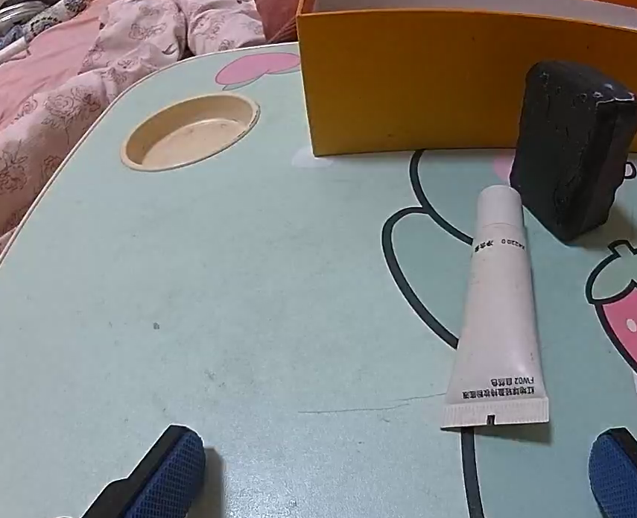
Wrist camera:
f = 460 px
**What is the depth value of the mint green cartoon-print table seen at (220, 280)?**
Around 158 millimetres.

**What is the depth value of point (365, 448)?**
Around 111 millimetres.

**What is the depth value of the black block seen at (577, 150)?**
Around 126 millimetres.

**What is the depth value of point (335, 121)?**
Around 190 millimetres.

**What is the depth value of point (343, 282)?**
Around 150 millimetres.

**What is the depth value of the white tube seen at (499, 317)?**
Around 117 millimetres.

